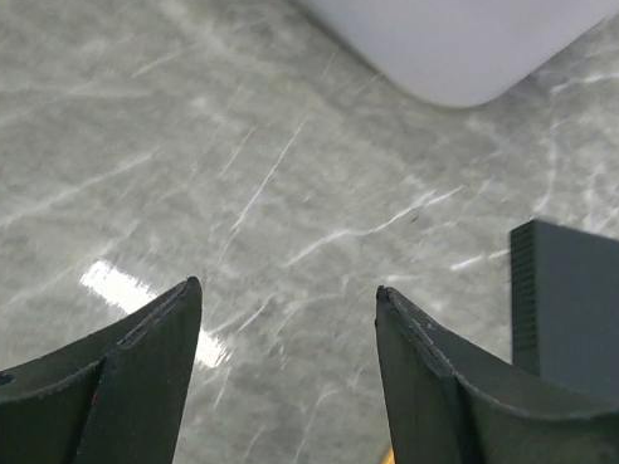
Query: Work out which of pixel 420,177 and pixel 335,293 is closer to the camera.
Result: pixel 335,293
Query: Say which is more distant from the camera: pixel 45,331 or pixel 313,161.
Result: pixel 313,161
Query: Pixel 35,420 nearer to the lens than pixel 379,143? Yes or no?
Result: yes
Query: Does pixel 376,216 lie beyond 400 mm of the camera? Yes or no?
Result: no
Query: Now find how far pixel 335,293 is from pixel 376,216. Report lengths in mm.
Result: roughly 55 mm
